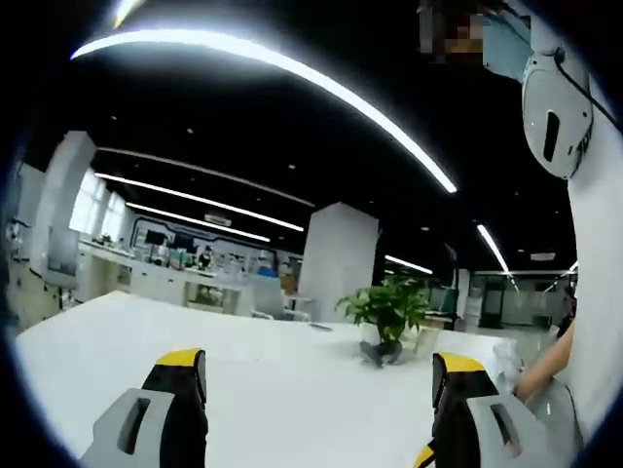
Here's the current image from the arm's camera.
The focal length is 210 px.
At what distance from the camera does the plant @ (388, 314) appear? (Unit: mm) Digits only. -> 725
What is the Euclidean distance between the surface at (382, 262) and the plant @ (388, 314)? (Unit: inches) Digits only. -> 115.2
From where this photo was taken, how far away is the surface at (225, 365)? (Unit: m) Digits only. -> 0.449
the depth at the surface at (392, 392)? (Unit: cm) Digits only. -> 43.0
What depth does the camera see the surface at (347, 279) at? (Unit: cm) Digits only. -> 296.7
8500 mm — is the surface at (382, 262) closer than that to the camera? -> yes
